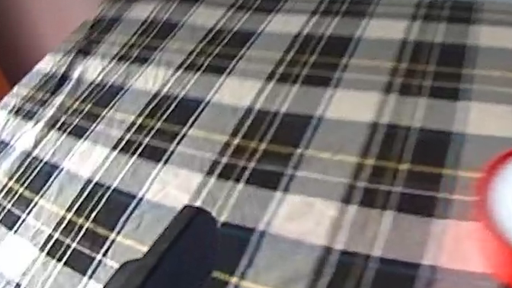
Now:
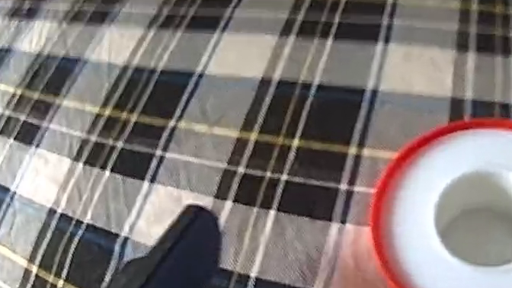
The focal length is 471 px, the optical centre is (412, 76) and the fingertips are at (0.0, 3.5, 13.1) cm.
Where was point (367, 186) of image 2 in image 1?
[462, 195]
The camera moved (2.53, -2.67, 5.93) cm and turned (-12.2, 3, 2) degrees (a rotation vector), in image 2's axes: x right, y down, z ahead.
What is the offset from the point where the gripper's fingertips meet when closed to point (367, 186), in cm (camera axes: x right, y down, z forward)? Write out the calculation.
Match in image 1: (462, 195)
Lens distortion: small
Corrected for the turn = (462, 195) rotated by (12.2, -3, -2) degrees = (438, 91)
Parallax in y = 91 − 186 = -95 px
Pixels from centre = 91 − 76 = 15 px
Depth = (focal length × move down − pixels from centre × move ahead) / parallax = (471 × (-2.67) − 15 × 5.93) / (-95) = (-1257.57 − 88.95) / (-95) = -1346.52 / (-95) = 14.2 cm
Right of the camera = (x − centre x) × depth / focal length = (367 − 412) × 14.2 / 471 = -1.4 cm
Down from the camera = (y − centre y) × depth / focal length = (186 − 76) × 14.2 / 471 = 3.3 cm
From the fingertips = (right, down, depth) − fingertips = (-1.4, 3.3, 14.2) − (0.0, 3.5, 13.1) = (-1.4, -0.2, 1.1) cm
Would closing now pinch that exact spot? maybe
